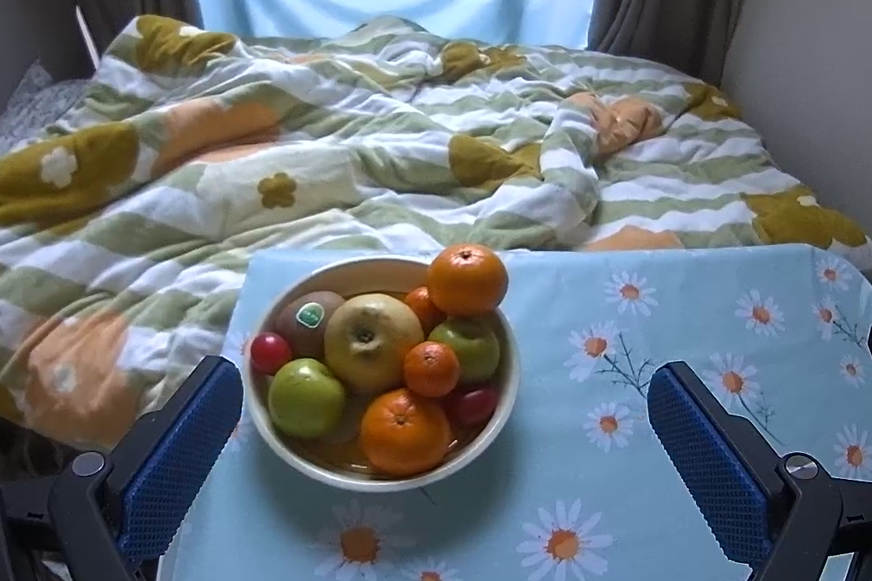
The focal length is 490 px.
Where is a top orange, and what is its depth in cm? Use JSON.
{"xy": [465, 279], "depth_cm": 33.0}
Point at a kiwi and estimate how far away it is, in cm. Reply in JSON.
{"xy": [300, 323], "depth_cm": 33.7}
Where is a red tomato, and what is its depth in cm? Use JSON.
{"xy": [269, 351], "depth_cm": 31.6}
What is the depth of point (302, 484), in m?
0.29
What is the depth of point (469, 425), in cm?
30.4
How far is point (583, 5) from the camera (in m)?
1.48
